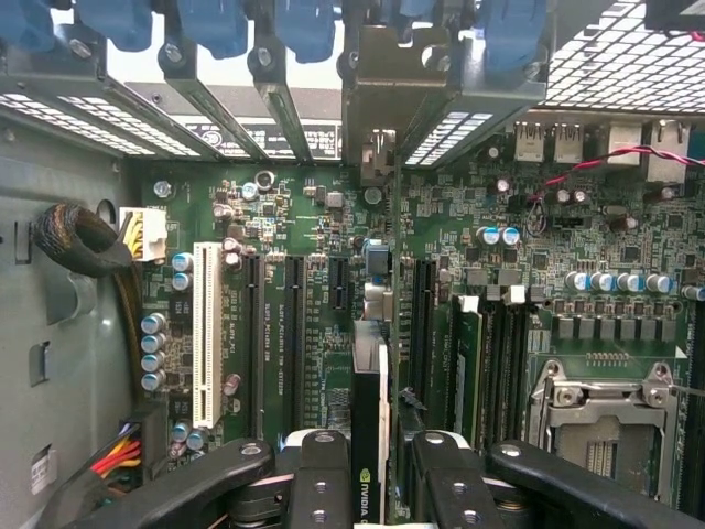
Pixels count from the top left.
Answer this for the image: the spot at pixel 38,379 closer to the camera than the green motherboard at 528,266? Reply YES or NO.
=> YES
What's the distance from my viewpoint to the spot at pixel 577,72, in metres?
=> 0.135 m
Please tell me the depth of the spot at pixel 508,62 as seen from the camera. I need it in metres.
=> 0.093 m
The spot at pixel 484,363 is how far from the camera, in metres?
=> 0.211 m
